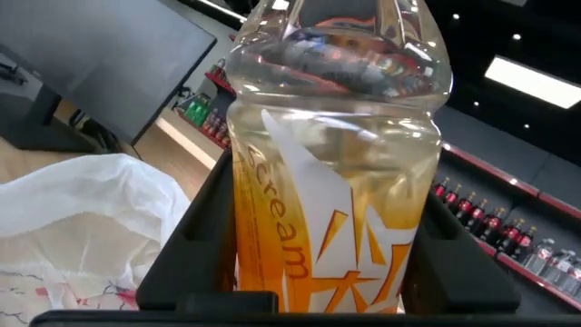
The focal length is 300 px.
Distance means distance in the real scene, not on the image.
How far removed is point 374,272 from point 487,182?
1949 mm

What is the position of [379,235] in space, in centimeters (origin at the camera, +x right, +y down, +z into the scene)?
(2.4, 1.9, 7.9)

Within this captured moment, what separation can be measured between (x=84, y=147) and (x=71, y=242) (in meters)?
0.356

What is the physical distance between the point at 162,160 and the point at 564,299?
1.815 meters

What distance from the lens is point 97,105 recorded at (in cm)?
60.2

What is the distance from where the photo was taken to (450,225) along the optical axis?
8.5 centimetres

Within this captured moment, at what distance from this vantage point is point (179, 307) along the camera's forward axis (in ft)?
0.201

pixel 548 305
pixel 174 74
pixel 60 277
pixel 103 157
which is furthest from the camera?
pixel 548 305

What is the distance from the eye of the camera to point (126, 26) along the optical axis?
648 millimetres

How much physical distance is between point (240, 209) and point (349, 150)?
38 mm

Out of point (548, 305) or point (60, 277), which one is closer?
point (60, 277)

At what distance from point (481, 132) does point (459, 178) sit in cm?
85.7

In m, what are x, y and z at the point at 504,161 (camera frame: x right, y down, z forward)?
(1.578, -0.018, 2.176)

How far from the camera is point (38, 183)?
34.7 centimetres

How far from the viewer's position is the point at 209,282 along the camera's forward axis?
6.8cm

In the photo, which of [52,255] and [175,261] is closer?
[175,261]

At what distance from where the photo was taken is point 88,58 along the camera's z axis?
0.627m

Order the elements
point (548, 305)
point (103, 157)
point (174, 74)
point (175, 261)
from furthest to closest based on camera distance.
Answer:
point (548, 305) → point (174, 74) → point (103, 157) → point (175, 261)

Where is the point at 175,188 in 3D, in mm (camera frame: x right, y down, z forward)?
(-164, 36, 427)

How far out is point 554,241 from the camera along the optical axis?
1456mm

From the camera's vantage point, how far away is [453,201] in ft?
5.485

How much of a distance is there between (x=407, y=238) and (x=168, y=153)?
708 millimetres
